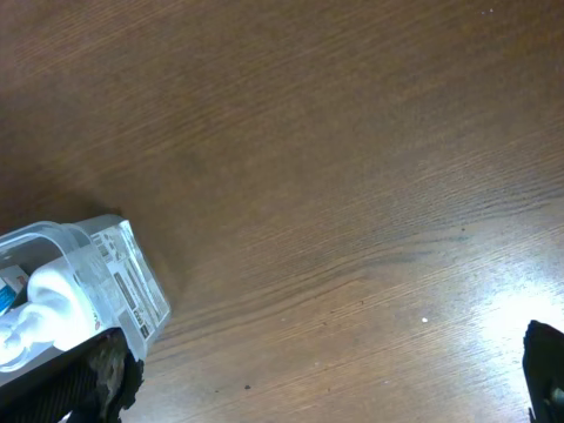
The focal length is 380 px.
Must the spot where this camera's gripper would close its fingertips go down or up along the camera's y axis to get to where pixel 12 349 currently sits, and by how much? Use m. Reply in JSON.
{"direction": "down", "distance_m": 0.048}

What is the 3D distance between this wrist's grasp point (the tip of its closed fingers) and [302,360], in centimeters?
29.1

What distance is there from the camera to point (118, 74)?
331 millimetres

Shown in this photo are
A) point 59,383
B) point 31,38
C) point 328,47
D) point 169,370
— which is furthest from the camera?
point 169,370

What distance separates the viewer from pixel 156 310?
1.109 ft

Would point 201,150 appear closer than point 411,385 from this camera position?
Yes

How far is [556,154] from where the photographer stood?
12.12 inches

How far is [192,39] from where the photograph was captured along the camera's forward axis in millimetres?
320

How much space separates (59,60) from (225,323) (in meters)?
0.270

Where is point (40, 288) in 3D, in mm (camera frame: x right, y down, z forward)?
(-158, 51, 263)

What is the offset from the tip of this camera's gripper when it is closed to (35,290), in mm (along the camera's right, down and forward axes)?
(-169, 18, 169)

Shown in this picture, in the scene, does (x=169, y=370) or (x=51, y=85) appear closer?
(x=51, y=85)

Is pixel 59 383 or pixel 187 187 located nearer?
pixel 59 383

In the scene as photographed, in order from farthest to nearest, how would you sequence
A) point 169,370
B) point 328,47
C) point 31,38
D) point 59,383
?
point 169,370 → point 31,38 → point 328,47 → point 59,383

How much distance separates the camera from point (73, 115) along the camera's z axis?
0.340 metres

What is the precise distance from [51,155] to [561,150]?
0.443 m

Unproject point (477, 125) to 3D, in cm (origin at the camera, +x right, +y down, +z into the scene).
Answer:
(16.6, -7.3, 31.0)

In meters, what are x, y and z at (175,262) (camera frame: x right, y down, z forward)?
(-0.096, 0.047, 0.357)

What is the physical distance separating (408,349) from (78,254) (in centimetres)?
29.0

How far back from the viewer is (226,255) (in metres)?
0.351

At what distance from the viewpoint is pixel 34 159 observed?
0.351 metres

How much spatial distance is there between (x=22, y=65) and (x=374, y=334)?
0.388 metres

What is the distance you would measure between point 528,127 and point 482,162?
48 millimetres

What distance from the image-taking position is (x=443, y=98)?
1.013 ft

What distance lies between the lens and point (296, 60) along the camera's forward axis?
0.315 metres

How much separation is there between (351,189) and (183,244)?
159mm

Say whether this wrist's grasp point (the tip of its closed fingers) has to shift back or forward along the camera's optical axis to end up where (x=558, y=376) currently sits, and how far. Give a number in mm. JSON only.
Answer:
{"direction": "back", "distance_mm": 21}
